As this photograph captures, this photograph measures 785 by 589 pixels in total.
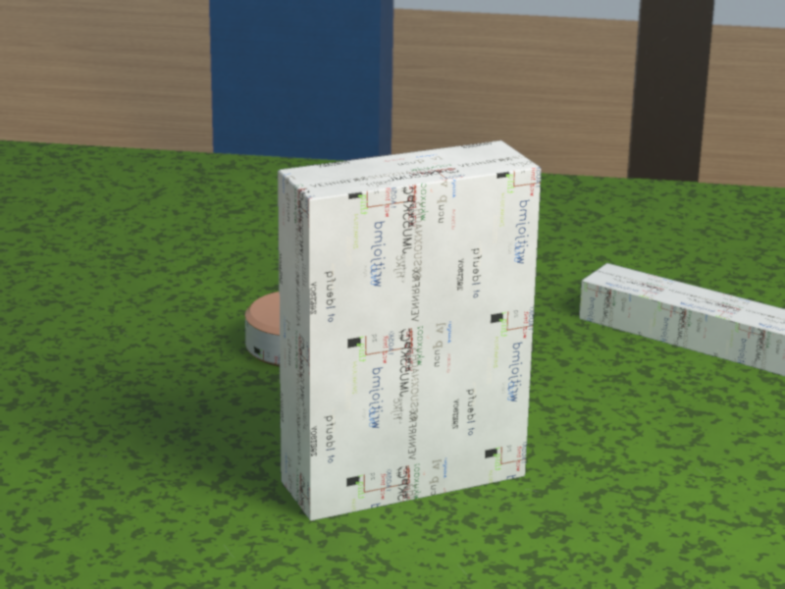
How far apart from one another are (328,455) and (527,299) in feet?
0.57

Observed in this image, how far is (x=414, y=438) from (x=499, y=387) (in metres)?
0.07

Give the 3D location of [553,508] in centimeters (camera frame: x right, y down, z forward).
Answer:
(11.3, 15.0, 125.8)

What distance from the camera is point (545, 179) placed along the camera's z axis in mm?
1862

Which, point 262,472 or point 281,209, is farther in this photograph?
point 262,472

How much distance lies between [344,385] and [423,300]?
3.04 inches

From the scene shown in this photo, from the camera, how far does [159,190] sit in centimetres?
181.4

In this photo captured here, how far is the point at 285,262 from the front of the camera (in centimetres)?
120.5

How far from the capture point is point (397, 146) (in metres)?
4.74

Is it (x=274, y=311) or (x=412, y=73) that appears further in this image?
(x=412, y=73)

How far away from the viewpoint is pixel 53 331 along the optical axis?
1509 millimetres

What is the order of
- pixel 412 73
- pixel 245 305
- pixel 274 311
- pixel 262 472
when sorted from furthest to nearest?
pixel 412 73
pixel 245 305
pixel 274 311
pixel 262 472

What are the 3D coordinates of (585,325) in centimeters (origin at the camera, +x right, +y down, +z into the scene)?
(16.5, 2.6, 153.7)

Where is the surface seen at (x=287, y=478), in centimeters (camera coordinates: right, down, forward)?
(-7.4, 13.0, 127.1)

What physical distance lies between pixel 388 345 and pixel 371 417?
0.05 m

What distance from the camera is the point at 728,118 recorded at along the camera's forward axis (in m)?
5.00

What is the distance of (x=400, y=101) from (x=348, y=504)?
390.5 centimetres

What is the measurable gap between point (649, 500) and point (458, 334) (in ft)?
0.61

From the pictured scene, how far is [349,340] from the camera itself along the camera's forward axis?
119.4 cm

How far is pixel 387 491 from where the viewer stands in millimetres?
1255

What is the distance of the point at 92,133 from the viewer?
4.79 m

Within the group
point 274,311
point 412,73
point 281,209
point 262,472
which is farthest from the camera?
point 412,73
